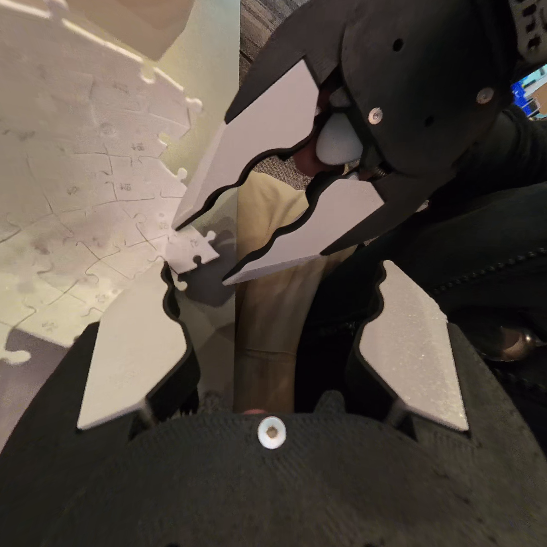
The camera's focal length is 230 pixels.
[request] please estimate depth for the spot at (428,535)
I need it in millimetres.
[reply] 37
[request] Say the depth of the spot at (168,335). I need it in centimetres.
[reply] 7.6
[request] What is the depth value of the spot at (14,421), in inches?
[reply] 3.7
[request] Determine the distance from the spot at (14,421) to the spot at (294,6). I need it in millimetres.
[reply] 2992
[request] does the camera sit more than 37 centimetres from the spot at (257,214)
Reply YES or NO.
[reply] NO
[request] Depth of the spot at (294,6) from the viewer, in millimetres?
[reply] 1949
